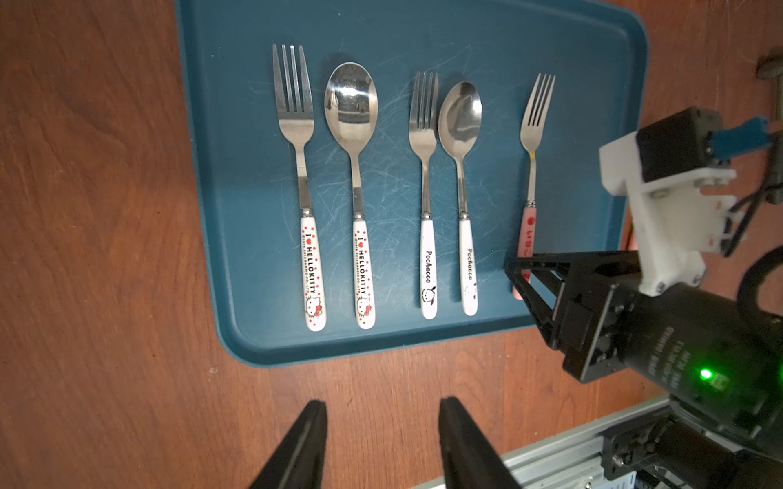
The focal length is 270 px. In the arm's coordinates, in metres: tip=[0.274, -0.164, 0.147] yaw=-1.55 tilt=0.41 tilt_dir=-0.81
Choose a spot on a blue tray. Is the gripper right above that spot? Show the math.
Blue tray: at (490, 43)
Where the gripper would land: (338, 281)
Offset right in the picture: about 0.127 m
Offset up in the picture: about 0.173 m
Picture right, in the arm's axes = (cos(yaw), sin(yaw)) = (cos(-1.55), sin(-1.55)) = (0.021, -1.000)
Picture up, in the arm's axes = (-sin(yaw), cos(yaw)) = (1.000, 0.021)
Move = offset right * picture right + offset up * picture up = 0.127 * (0.021, -1.000) + 0.173 * (1.000, 0.021) = (0.176, -0.123) m
New position = tip + move = (0.274, -0.164) + (0.176, -0.123) = (0.450, -0.287) m
Distance to move = sqrt(0.176^2 + (-0.123)^2) = 0.215 m
Lined up (within 0.02 m)? 0.215 >= 0.02, so no
